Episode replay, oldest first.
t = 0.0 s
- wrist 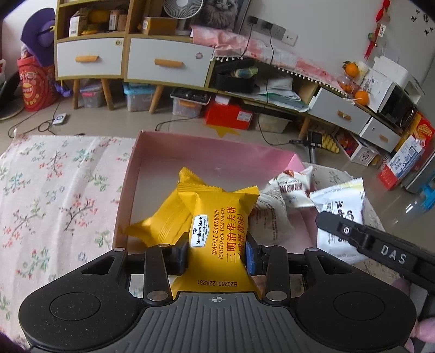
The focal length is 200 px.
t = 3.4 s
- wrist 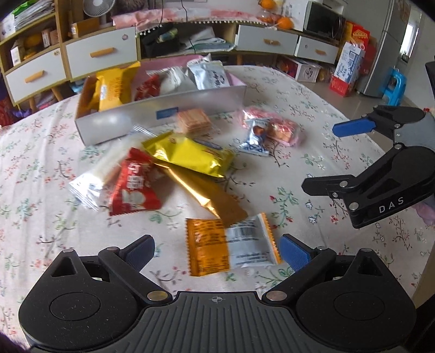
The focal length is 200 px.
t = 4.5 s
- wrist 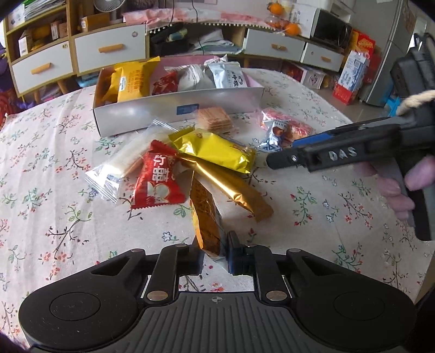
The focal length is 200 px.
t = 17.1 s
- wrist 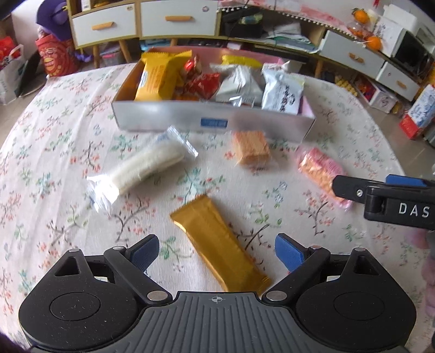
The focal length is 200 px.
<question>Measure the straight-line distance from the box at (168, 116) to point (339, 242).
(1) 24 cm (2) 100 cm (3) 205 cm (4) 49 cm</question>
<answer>(1) 24 cm</answer>
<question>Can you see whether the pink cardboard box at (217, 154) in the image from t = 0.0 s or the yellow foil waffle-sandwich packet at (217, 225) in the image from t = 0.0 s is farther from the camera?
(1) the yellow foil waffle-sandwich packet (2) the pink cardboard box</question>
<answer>(2) the pink cardboard box</answer>
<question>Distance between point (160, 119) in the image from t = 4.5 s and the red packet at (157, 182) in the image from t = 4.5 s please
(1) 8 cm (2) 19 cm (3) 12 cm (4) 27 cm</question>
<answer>(3) 12 cm</answer>
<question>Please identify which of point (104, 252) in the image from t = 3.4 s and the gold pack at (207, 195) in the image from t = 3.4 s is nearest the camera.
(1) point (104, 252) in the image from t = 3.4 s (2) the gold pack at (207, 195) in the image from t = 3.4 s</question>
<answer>(1) point (104, 252) in the image from t = 3.4 s</answer>
